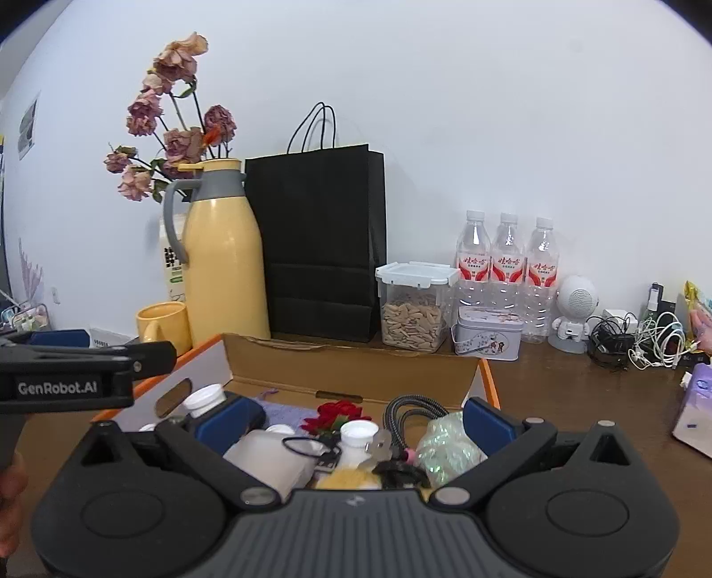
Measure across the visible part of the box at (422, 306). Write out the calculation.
True size ≈ 11.3 cm
Edge pixels: (380, 301), (450, 310)
Apparent size = √((450 - 380)² + (310 - 301)²) = 71 px
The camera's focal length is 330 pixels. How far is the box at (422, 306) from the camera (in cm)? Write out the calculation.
Distance = focal length · true size / apparent size = 330 · 11.3 / 71 = 52.5 cm
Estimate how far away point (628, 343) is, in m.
0.447
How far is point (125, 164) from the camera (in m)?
0.541
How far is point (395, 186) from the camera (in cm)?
57.7
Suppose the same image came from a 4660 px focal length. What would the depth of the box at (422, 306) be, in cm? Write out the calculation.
Distance = focal length · true size / apparent size = 4660 · 11.3 / 71 = 741.7 cm
